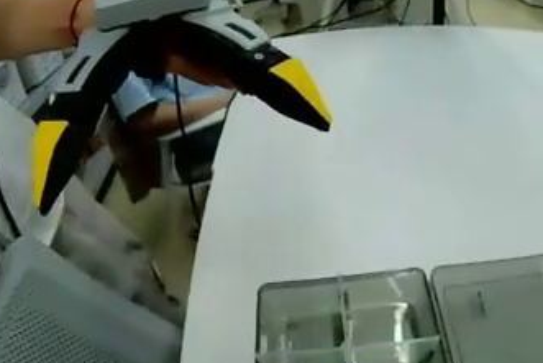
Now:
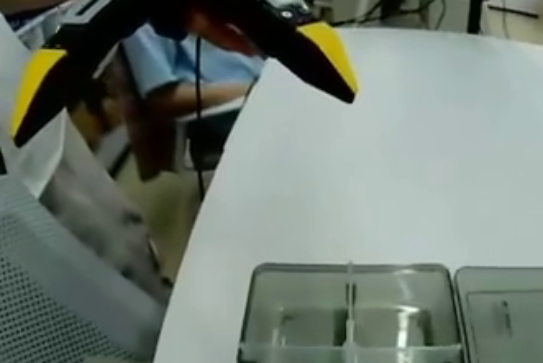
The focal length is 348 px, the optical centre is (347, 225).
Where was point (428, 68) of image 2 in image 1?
[397, 67]
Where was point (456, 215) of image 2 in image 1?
[433, 215]
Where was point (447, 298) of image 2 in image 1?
[424, 295]
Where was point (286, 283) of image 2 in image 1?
[287, 297]
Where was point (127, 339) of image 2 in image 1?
[149, 361]
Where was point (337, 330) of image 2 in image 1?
[335, 332]
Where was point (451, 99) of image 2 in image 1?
[421, 98]
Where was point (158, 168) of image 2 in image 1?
[147, 187]
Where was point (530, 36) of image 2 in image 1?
[497, 16]
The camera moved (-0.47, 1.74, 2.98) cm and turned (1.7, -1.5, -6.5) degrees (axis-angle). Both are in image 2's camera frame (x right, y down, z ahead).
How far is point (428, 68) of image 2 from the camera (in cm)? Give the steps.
In image 1: (397, 67)
Lens distortion: too large to triangulate
Estimated depth ≈ 49.7 cm
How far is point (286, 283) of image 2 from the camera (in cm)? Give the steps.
In image 1: (287, 297)
Lens distortion: small
Without the rotation = (287, 297) rotated by (-1.7, 1.5, 6.5) degrees = (288, 301)
Disparity in y = 301 - 283 = 18 px
Pixels from centre = 301 - 225 = 76 px
Depth = (focal length * move down - pixels from centre * move ahead) / disparity = (348 * 1.74 - 76 * 2.98) / 18 = (605.52 - 226.48) / 18 = 379.04 / 18 = 21.1 cm
